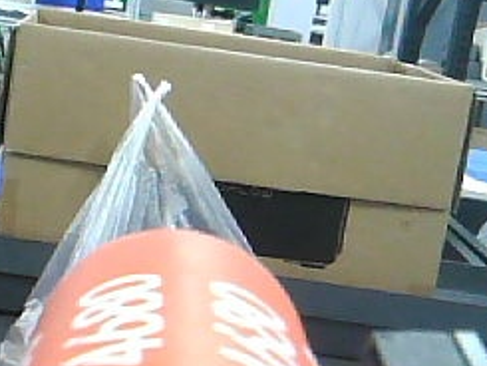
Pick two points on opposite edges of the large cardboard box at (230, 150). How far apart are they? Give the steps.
Physical span ≈ 45.0 cm
Opposite edges: (3, 117), (457, 183)
Span in pixels = √((457 − 3)² + (183 − 117)²) = 459 px
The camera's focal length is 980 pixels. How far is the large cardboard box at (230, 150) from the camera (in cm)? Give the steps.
Distance from the camera = focal length × physical span ÷ span in pixels = 980 × 45.0 ÷ 459 = 96.1 cm
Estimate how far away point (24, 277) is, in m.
0.944
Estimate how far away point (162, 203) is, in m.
0.798
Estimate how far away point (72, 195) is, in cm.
94.9
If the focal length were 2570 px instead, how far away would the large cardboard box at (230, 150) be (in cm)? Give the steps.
Distance from the camera = focal length × physical span ÷ span in pixels = 2570 × 45.0 ÷ 459 = 252.0 cm
